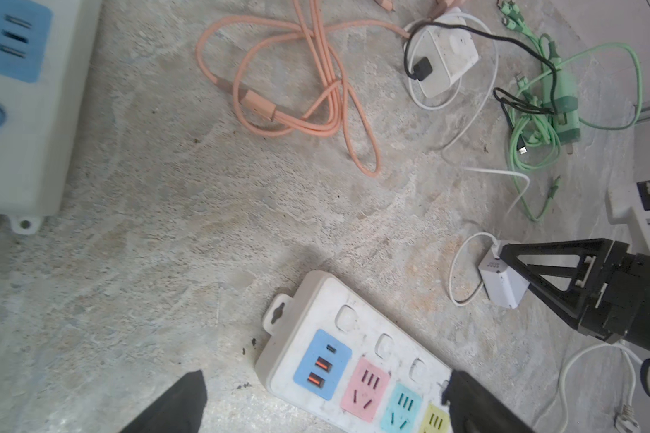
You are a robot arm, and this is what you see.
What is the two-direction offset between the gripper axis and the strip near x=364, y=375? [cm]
right: 2.9 centimeters and down: 9.3 centimeters
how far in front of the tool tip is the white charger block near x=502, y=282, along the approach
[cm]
18.2 centimeters
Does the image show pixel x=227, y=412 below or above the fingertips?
below
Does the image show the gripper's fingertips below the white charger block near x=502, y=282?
yes
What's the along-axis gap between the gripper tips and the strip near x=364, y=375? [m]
0.073 meters
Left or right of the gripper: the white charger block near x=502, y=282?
right
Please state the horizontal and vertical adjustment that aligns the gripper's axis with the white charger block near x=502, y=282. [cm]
right: 19.5 centimeters and down: 10.0 centimeters
